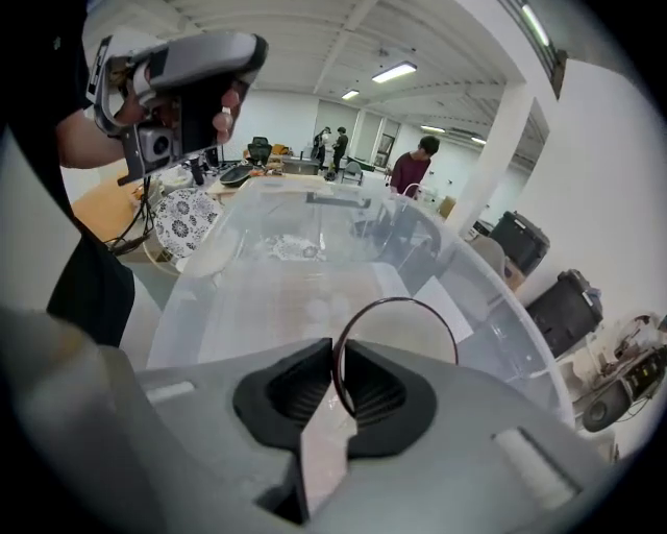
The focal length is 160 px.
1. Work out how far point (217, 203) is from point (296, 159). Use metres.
2.710 metres.
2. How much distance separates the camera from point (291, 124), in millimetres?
4172 millimetres.
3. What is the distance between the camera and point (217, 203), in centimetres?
76.2 centimetres.
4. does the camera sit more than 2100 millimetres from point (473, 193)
No.
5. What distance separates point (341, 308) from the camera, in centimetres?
43.3 centimetres.
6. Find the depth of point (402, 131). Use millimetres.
4598 millimetres.
